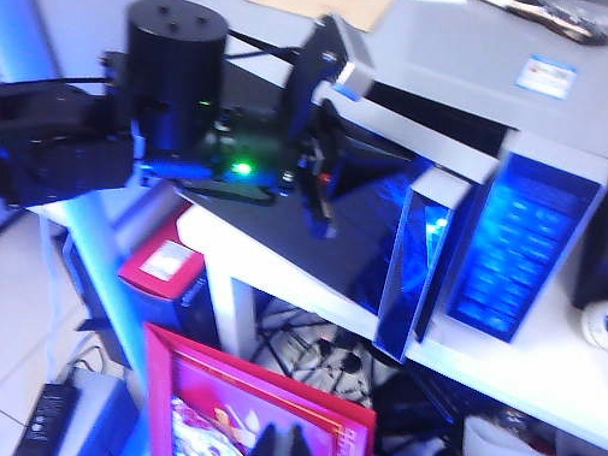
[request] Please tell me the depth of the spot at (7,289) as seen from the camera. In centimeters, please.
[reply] Close to 165.0 centimeters.
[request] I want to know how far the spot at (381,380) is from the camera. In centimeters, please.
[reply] Close to 99.7 centimeters.
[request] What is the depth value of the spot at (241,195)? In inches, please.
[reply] The camera is 16.8 inches from the spot at (241,195).
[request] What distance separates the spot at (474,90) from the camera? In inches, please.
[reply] Roughly 19.1 inches from the viewpoint.
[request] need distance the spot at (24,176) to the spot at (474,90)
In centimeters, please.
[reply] I get 36.4 centimeters.
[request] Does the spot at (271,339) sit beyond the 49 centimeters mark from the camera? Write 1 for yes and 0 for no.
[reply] 1
